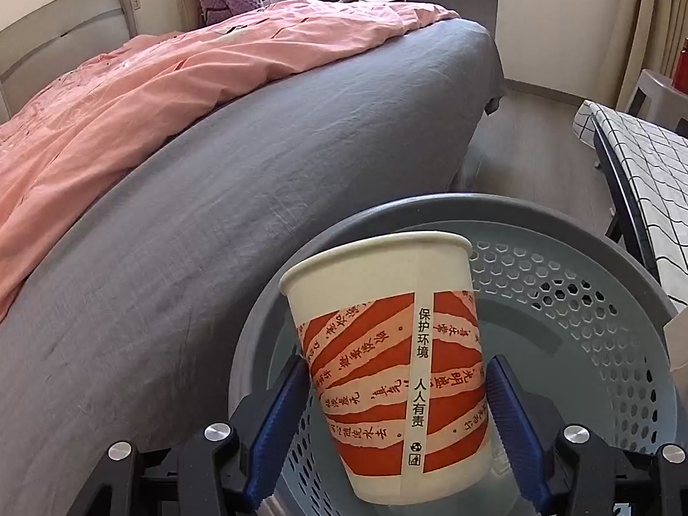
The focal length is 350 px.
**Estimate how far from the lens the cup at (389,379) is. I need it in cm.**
9.6 centimetres

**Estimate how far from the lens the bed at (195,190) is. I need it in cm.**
23.7 centimetres

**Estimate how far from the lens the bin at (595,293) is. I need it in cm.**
23.2 centimetres

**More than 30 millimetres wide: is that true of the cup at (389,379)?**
yes

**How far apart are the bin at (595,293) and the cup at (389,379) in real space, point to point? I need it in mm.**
204 millimetres

